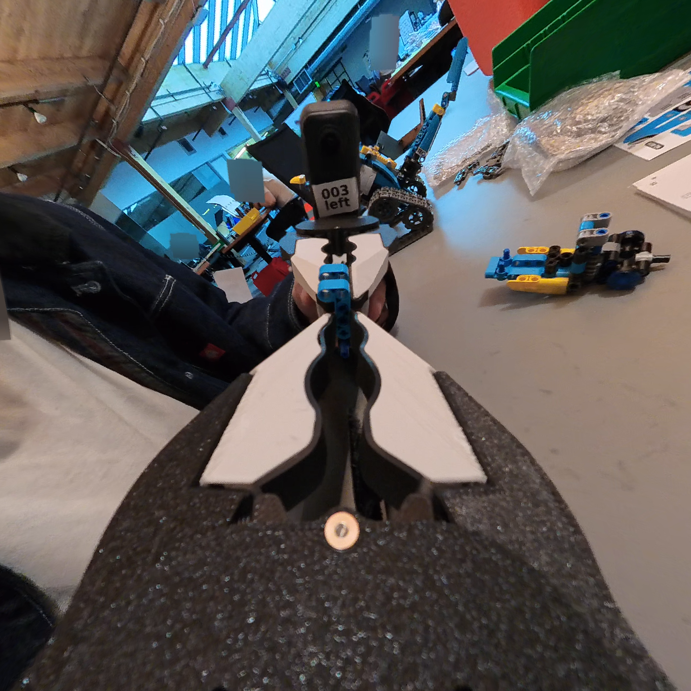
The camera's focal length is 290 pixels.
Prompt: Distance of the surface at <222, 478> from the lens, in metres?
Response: I'd estimate 0.064 m.

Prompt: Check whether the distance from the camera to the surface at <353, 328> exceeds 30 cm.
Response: No.

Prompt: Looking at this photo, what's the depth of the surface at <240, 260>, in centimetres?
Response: It's roughly 435.2 cm from the lens.

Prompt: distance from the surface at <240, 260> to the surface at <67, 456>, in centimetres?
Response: I'd say 455.7 cm.

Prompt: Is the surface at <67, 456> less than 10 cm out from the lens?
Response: No.

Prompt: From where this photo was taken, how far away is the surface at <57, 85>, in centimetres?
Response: 337.1 cm from the camera.

